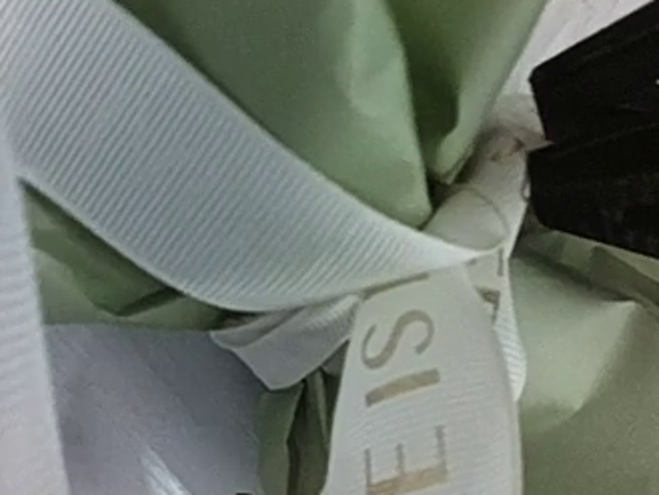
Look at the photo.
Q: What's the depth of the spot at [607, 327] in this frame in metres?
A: about 0.118 m
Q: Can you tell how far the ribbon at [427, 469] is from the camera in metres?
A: about 0.071 m
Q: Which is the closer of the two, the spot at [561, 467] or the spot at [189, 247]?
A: the spot at [189, 247]
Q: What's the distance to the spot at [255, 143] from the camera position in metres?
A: about 0.072 m
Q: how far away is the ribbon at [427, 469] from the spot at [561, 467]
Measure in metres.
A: about 0.061 m
